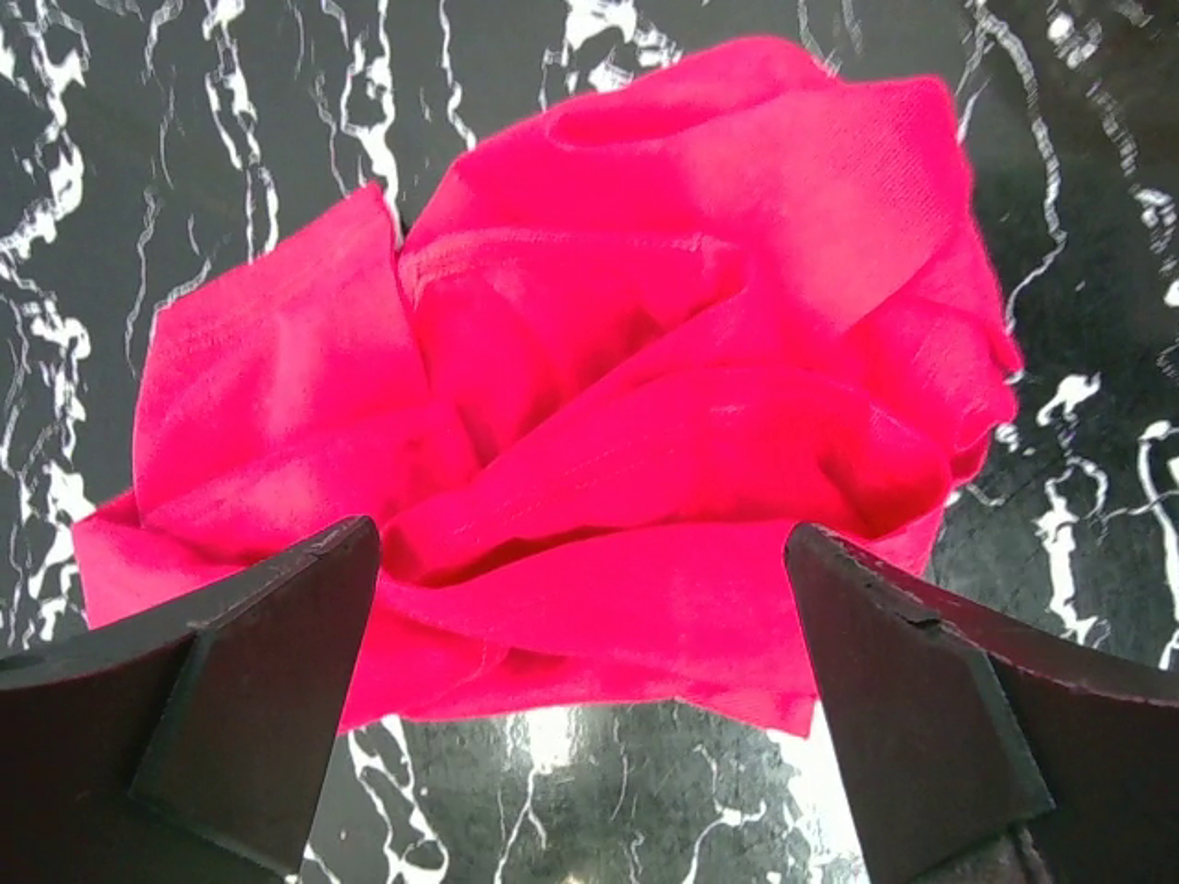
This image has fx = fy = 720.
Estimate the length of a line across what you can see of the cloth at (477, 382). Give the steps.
Real span ≈ 30.4 cm
Edge pixels: (142, 380), (1006, 387)
Apparent span = √((1006 - 142)² + (387 - 380)²) = 864 px
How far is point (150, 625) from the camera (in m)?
0.086
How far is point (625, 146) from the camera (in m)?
0.221
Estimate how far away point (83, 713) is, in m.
0.065
